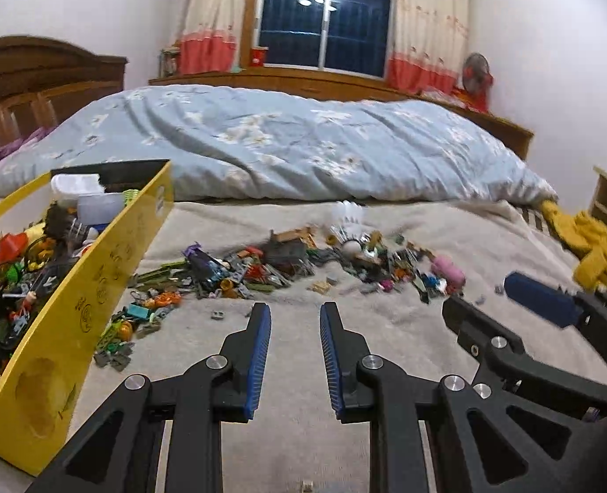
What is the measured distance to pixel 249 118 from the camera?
0.60 metres

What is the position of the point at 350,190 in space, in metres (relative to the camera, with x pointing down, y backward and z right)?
(-0.110, -0.526, 0.093)

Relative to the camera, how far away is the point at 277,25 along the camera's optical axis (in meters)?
2.06

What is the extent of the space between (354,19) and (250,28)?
3.504 feet

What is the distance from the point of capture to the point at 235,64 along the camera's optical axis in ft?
6.66

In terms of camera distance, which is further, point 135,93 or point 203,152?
point 135,93

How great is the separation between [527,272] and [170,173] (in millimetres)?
660

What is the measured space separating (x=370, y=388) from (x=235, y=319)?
20.8 centimetres

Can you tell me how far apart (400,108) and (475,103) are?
1.95 meters

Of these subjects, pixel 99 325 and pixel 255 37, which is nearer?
pixel 99 325

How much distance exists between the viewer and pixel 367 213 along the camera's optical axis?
0.49 meters

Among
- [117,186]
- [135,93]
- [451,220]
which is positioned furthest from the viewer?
[135,93]

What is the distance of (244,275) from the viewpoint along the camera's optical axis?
29.9 cm

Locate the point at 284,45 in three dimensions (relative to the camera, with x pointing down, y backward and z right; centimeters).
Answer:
(-201.1, -217.8, -17.2)

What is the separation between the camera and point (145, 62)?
1.61m

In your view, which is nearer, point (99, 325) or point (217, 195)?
point (99, 325)

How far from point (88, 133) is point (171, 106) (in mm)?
268

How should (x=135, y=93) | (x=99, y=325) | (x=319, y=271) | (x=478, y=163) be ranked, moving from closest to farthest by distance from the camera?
(x=99, y=325)
(x=319, y=271)
(x=478, y=163)
(x=135, y=93)

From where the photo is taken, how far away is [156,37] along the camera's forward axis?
1.61 m

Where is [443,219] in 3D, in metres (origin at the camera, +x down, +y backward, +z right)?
(-0.053, -0.499, 0.285)

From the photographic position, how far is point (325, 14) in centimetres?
197.5

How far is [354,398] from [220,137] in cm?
62.7

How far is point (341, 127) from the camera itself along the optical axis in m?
0.60
